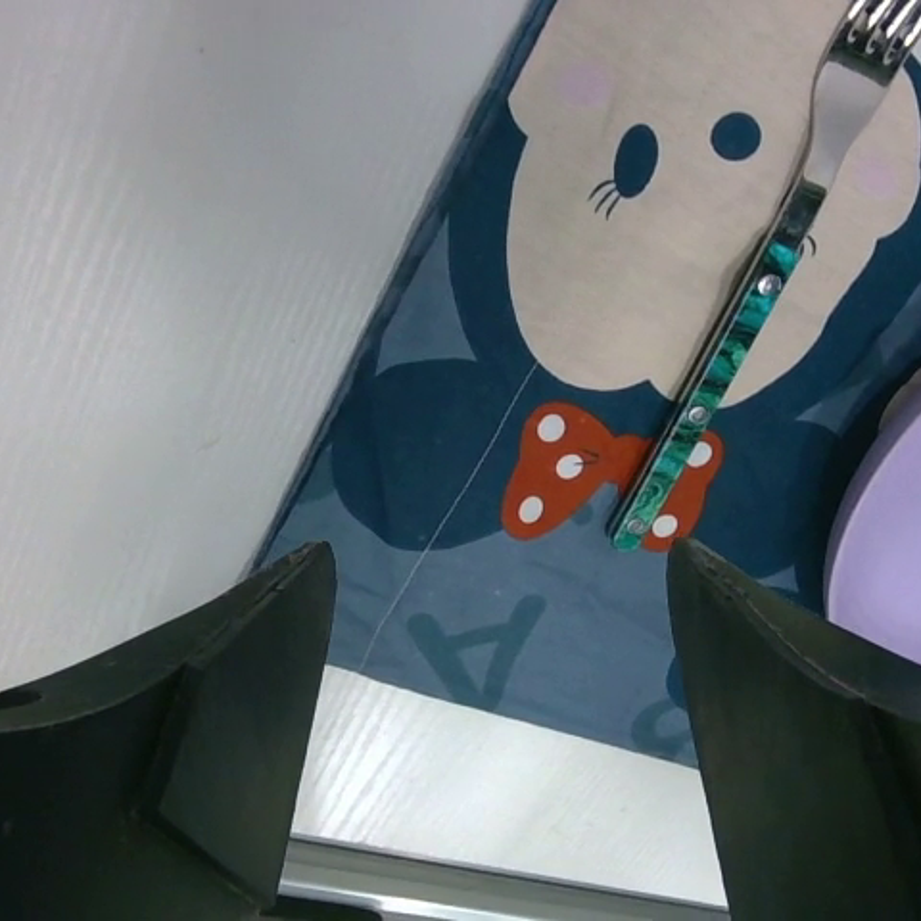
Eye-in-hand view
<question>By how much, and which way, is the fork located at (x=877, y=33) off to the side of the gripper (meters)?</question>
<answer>0.106 m to the right.</answer>
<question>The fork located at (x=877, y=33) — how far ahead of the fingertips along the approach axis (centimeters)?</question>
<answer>14.6 cm.</answer>
